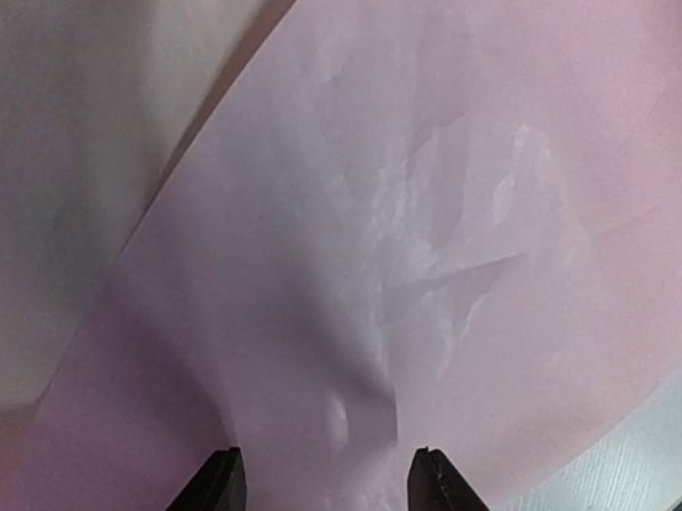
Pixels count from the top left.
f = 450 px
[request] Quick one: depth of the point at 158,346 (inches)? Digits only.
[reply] 3.6
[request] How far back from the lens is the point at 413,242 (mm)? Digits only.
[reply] 110
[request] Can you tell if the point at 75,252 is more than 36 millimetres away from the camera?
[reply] Yep
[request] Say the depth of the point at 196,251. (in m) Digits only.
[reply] 0.091
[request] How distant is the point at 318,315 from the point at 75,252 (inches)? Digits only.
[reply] 2.2
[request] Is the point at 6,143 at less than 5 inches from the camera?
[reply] Yep
